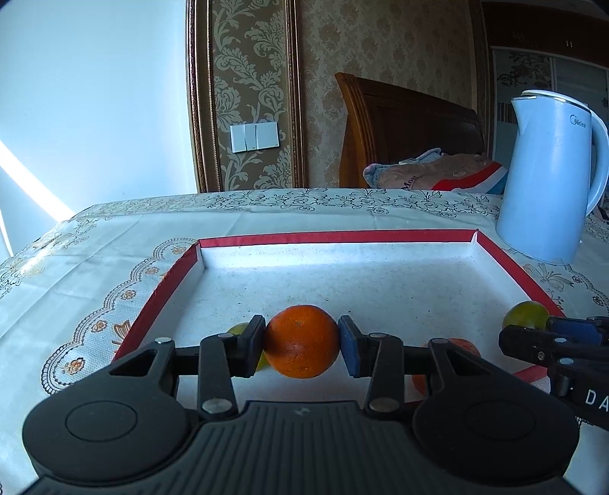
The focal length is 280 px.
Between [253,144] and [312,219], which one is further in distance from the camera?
[253,144]

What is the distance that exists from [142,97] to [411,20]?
1620mm

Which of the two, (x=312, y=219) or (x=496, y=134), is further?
(x=496, y=134)

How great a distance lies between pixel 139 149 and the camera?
0.71 metres

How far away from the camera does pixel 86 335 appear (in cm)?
20.1

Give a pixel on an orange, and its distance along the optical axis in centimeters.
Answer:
(302,340), 13.3 centimeters

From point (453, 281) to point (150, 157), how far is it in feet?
2.77

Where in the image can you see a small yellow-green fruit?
[244, 330]

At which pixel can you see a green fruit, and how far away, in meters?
[524, 313], 0.134 meters

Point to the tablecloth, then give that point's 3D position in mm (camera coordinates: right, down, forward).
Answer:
[95,259], at (-298, 8, 335)

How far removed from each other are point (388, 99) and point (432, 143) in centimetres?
45.9

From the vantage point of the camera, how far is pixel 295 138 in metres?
0.99

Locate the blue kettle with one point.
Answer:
[548, 182]

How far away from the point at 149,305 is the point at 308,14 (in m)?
1.22

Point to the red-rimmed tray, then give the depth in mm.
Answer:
[335,237], 290 mm

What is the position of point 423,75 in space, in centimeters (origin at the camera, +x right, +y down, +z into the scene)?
(77.7, -113.7, 143.9)

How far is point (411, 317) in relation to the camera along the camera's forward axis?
21.9 centimetres

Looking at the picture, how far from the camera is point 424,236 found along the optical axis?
29.0 centimetres

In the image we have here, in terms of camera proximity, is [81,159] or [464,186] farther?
[464,186]

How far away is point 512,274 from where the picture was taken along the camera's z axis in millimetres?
222

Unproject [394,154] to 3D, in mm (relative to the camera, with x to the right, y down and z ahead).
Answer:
(433, -462, 1229)

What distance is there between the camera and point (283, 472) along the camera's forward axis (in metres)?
0.04

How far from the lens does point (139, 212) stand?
498 mm
